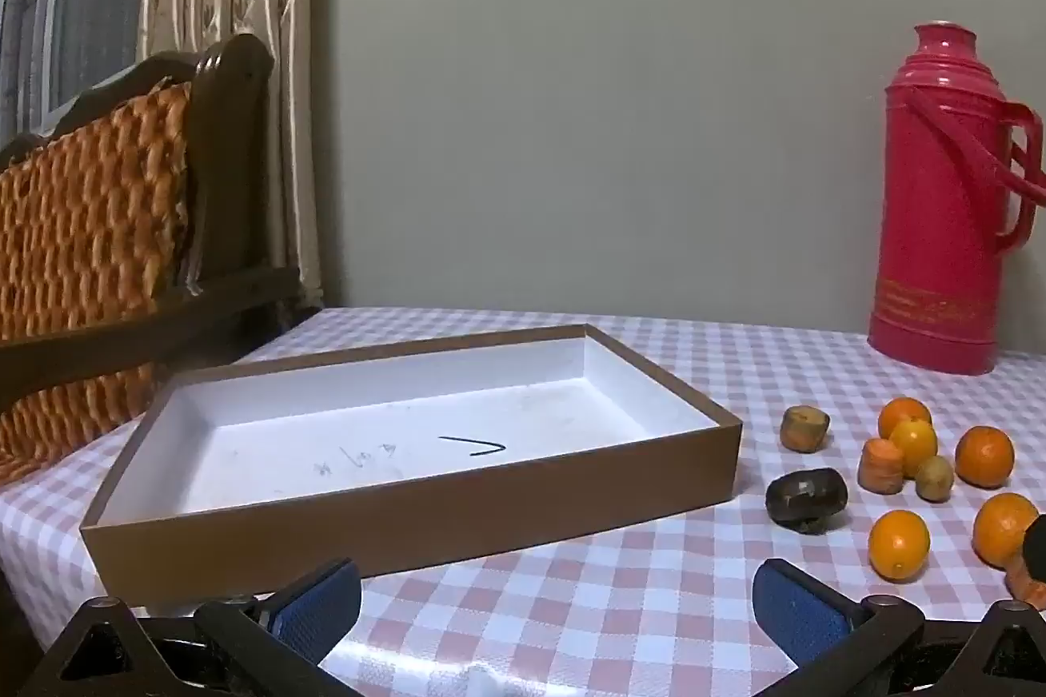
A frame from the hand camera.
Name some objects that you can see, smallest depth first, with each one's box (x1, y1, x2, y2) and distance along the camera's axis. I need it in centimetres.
1. orange fruit: [972, 492, 1039, 568], 23.0 cm
2. orange fruit: [868, 510, 930, 580], 23.4 cm
3. brown vegetable piece: [915, 456, 955, 503], 29.1 cm
4. orange fruit: [955, 426, 1015, 489], 30.0 cm
5. brown vegetable piece: [857, 438, 904, 495], 30.8 cm
6. orange fruit: [888, 420, 938, 479], 31.4 cm
7. brown cardboard box: [81, 325, 742, 606], 33.1 cm
8. orange fruit: [878, 396, 932, 440], 34.6 cm
9. brown vegetable piece: [780, 405, 830, 453], 35.8 cm

